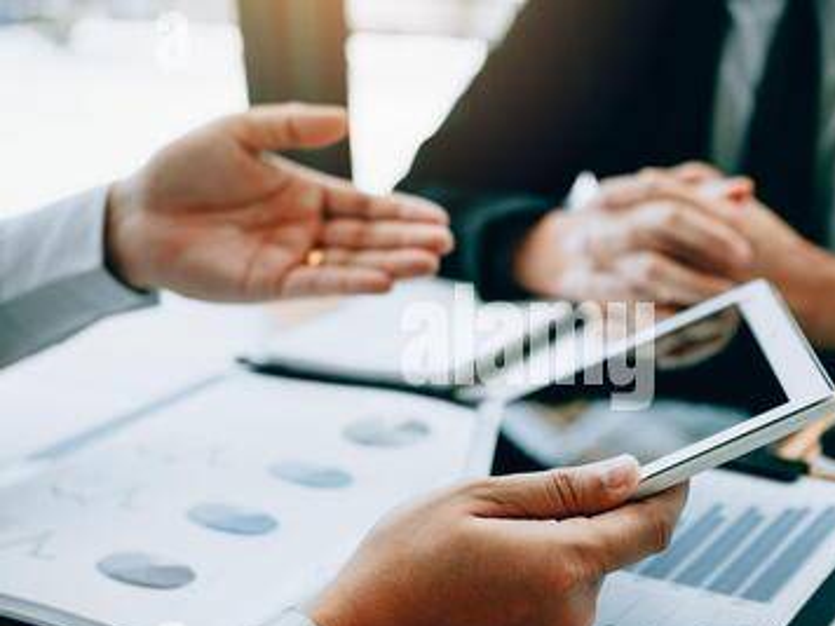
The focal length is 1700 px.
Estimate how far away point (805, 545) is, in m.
0.977
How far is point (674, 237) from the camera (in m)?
1.300
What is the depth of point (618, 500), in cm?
83.5
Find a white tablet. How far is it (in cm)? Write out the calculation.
Position in the image: (695, 376)
Endpoints: (512, 434), (815, 357)
Span in pixels = √((815 - 512)² + (434 - 357)²) = 313 px
Real span ≈ 18.4 cm
Depth = focal length · real span / span in pixels = 1700 · 18.4 / 313 = 99.9 cm
